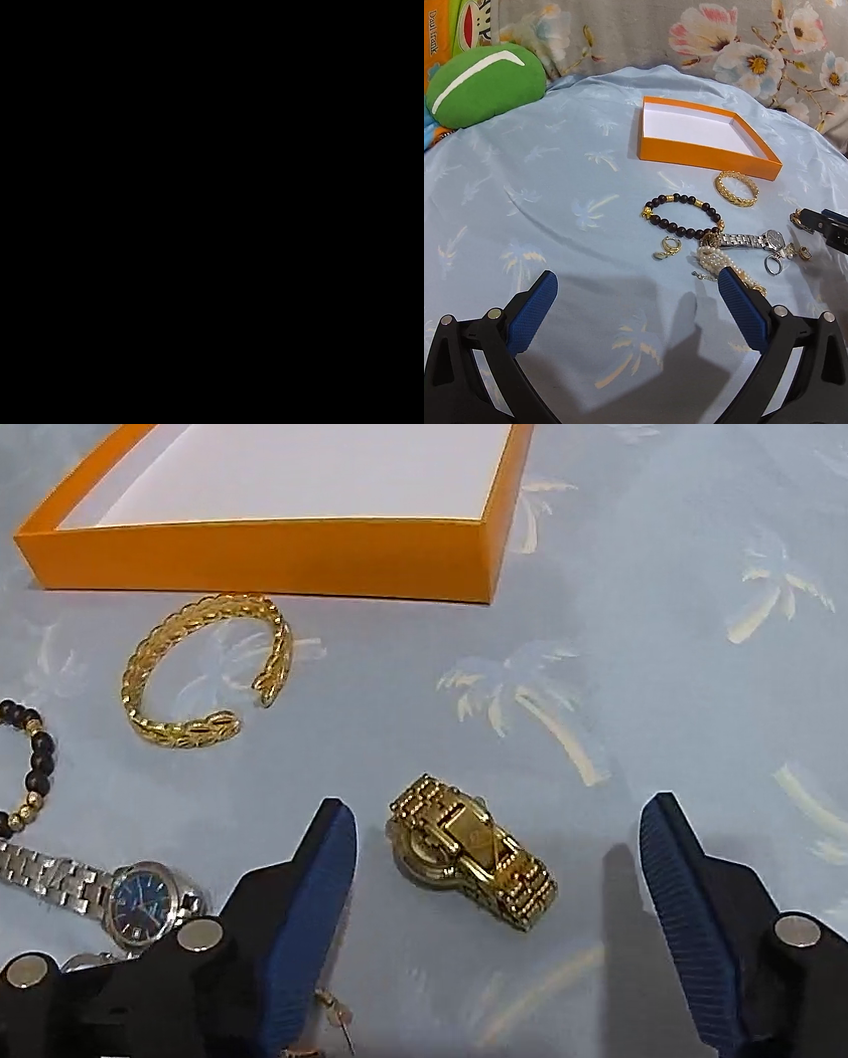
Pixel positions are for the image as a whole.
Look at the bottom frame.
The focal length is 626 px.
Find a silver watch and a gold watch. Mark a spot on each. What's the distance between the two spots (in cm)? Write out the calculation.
Silver watch: pixel (94, 883), depth ≈ 13.0 cm
Gold watch: pixel (477, 863), depth ≈ 12.7 cm
Gap across the image ≈ 10.2 cm
Depth gap = 13.0 - 12.7 = 0.3 cm
Straight-line distance = √(gap across the image² + depth gap²) = √(10.2² + 0.3²) = 10.2 cm
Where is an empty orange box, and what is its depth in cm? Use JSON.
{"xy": [266, 562], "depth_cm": 20.0}
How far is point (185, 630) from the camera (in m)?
0.198
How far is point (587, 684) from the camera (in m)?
0.172
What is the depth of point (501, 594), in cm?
19.9
